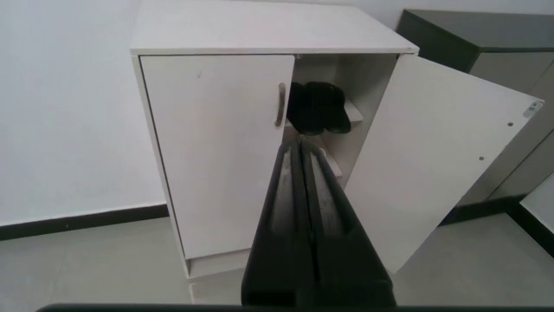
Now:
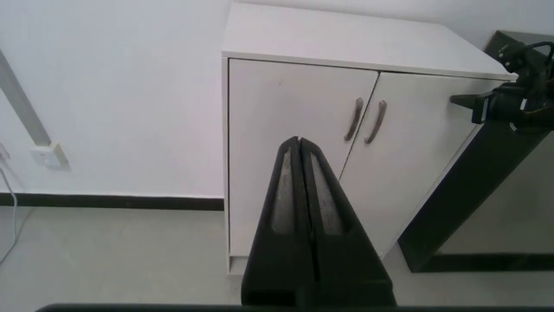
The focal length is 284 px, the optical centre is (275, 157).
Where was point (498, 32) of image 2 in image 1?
[405, 10]
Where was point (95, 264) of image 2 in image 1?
[37, 298]
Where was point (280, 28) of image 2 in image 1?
[195, 21]
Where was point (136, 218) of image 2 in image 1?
[80, 240]
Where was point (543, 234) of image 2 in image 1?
[468, 187]
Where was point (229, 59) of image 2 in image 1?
[140, 56]
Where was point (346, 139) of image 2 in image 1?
[277, 125]
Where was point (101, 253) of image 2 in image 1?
[43, 284]
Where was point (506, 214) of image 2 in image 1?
hidden
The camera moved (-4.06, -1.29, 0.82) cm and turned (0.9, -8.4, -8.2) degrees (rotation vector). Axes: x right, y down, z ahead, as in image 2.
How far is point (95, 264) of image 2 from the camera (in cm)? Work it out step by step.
Same point in image 1: (37, 298)
Lens distortion: small
Corrected for the turn = (37, 298) rotated by (-0.9, 8.4, 8.2) degrees = (84, 259)
Shift in x = 84 - 95 = -11 px
Pixels from centre = 84 - 275 = -191 px
Depth = (focal length * move right - pixels from centre * move ahead) / shift = (284 * (-4.06) - (-191) * 0.82) / (-11) = (-1153.04 - (-156.62)) / (-11) = -996.42 / (-11) = 90.6 cm
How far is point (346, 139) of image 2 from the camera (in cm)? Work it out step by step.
Same point in image 1: (277, 125)
Lens distortion: small
Corrected for the turn = (277, 125) rotated by (-0.9, 8.4, 8.2) degrees = (323, 133)
Shift in x = 323 - 346 = -23 px
Pixels from centre = 323 - 275 = 48 px
Depth = (focal length * move right - pixels from centre * move ahead) / shift = (284 * (-4.06) - 48 * 0.82) / (-23) = (-1153.04 - 39.36) / (-23) = -1192.4 / (-23) = 51.8 cm
